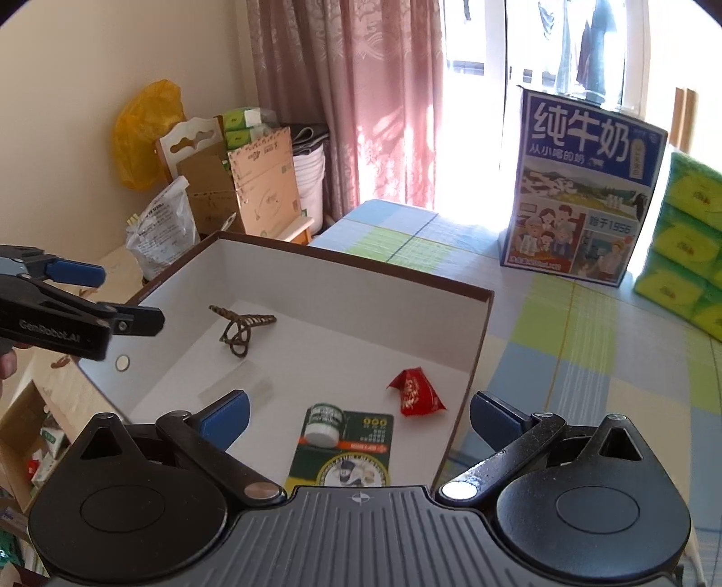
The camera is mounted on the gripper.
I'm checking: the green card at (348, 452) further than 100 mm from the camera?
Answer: yes
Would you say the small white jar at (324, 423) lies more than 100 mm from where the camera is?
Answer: yes
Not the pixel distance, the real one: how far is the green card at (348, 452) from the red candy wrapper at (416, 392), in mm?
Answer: 86 mm
